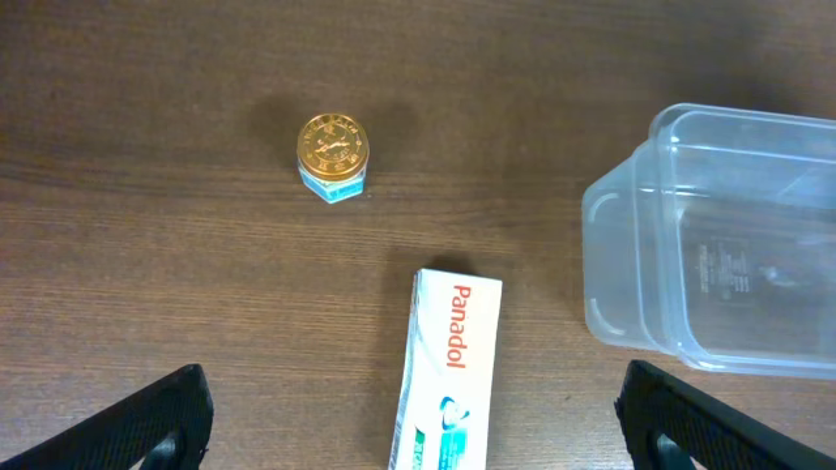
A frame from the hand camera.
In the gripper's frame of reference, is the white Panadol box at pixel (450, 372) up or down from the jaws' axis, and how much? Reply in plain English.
Shift 10.1 centimeters down.
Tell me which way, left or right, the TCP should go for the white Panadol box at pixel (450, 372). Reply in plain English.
Right, judging by the image.
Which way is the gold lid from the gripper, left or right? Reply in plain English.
From what I can see, left.
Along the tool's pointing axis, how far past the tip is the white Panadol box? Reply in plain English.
It's 10.9 centimeters.
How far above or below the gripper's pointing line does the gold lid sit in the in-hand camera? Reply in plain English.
Looks like 0.8 centimeters up.
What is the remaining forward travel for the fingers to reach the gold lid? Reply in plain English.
16.3 centimeters or so.
